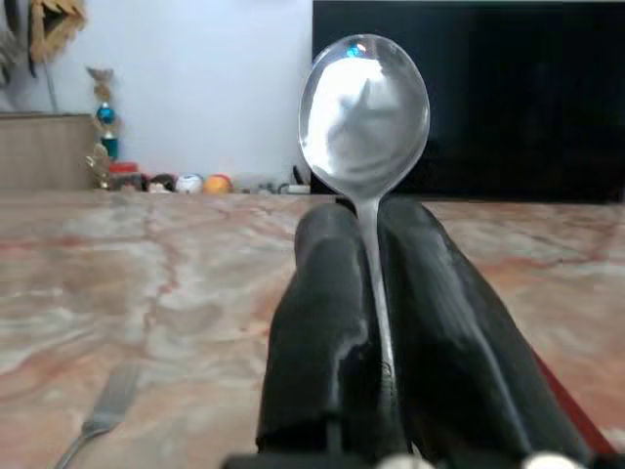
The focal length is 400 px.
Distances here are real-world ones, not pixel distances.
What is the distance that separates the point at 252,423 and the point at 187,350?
11.4 cm

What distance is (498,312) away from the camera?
0.070 meters

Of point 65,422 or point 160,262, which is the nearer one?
point 65,422

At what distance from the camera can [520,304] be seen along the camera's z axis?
0.475 meters

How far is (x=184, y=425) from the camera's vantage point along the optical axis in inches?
11.09

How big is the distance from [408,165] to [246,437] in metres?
0.241

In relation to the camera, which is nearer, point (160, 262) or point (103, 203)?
point (160, 262)

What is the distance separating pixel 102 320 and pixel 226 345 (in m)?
0.147

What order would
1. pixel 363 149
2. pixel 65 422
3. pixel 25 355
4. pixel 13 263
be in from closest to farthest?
pixel 363 149
pixel 65 422
pixel 25 355
pixel 13 263

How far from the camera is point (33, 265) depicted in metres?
0.550

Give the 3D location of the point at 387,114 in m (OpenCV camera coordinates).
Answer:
(0.022, -0.033, 0.113)

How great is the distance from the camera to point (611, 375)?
351mm

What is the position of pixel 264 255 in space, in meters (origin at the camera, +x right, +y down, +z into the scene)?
(-0.070, 0.040, 0.591)

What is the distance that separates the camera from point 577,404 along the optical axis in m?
0.318

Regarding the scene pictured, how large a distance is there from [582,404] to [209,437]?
29.8 centimetres

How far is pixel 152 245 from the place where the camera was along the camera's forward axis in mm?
624

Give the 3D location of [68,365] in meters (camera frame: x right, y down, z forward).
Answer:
(-0.214, 0.122, 0.344)

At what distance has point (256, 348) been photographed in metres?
0.370

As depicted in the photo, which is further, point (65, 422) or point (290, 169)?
point (290, 169)

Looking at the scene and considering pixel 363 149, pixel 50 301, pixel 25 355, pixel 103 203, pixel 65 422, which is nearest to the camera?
pixel 363 149

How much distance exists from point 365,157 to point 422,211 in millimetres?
31

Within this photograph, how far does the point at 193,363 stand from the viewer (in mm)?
348

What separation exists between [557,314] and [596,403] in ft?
0.490
